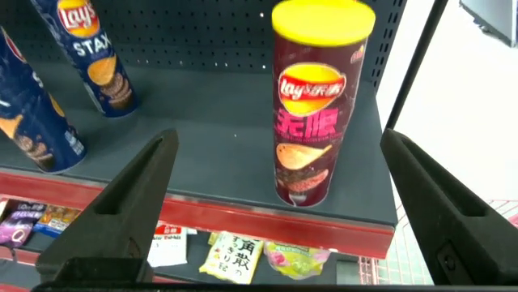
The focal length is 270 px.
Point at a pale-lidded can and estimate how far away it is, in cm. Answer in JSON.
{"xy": [69, 15], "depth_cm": 32.9}
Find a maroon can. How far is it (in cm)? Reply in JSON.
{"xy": [317, 61], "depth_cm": 17.1}
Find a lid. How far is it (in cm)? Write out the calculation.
Pixel: (322, 23)
Endpoints: (273, 23), (374, 23)
Apparent size = 374 − 273 = 101 px
Physical size ≈ 6.3 cm
Depth = focal length × physical size ÷ apparent size = 270 × 6.3 ÷ 101 = 16.8 cm
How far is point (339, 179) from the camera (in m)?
0.330
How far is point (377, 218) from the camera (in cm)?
29.3
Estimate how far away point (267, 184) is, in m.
0.331
